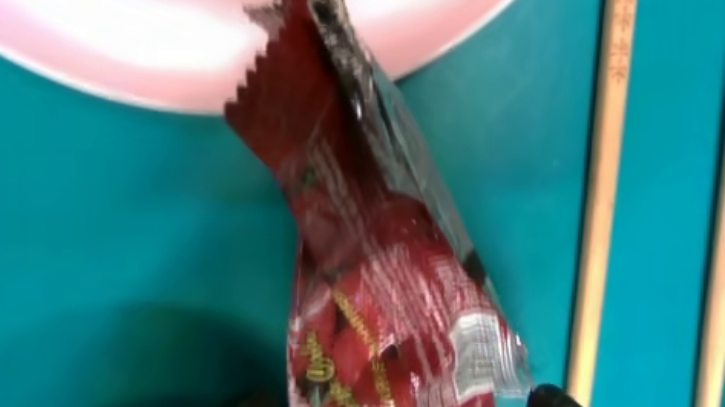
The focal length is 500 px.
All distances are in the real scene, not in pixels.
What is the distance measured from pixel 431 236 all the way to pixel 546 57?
64mm

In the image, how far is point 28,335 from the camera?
0.495 feet

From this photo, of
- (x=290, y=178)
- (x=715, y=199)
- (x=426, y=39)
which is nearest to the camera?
(x=290, y=178)

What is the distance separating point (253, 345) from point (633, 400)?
0.122 m

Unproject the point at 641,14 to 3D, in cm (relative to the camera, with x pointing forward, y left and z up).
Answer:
(13.1, -7.6, 5.2)

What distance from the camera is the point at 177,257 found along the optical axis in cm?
14.6

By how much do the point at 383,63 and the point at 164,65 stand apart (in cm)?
5.0

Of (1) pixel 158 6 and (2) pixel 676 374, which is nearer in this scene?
(1) pixel 158 6

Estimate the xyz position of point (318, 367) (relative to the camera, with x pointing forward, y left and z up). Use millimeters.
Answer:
(123, 11, -41)

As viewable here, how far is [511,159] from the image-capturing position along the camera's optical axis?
0.138 m

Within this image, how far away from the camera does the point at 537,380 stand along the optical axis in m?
0.149

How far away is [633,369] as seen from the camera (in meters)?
0.149

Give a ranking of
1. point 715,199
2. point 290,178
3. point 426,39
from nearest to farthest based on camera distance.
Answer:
point 290,178
point 426,39
point 715,199

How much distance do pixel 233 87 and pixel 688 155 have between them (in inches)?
4.97

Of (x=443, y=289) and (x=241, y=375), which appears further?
(x=241, y=375)

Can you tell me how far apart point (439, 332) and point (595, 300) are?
0.173ft

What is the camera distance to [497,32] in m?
0.132

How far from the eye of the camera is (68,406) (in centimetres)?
15.5

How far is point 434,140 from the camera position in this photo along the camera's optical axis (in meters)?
0.138

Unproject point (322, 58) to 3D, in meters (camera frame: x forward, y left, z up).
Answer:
(0.074, 0.006, 0.021)

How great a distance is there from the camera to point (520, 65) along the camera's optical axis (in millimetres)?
134

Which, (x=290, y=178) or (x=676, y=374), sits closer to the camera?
(x=290, y=178)

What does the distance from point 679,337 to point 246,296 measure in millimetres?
135
